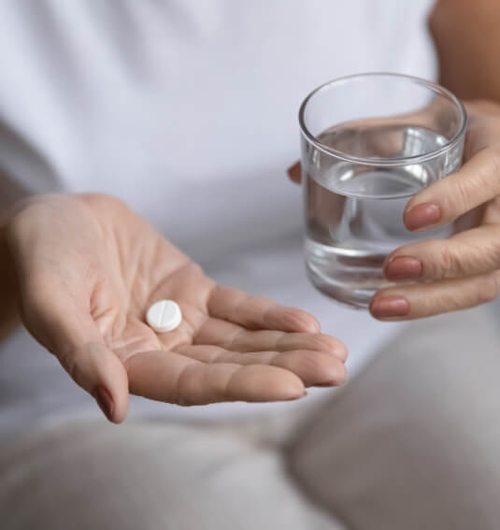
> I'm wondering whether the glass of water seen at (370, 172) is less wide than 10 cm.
Yes
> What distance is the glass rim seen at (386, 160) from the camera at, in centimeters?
42 cm
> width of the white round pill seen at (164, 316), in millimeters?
13 mm
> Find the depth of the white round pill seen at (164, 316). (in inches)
18 in
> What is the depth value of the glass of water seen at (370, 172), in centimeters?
45 cm
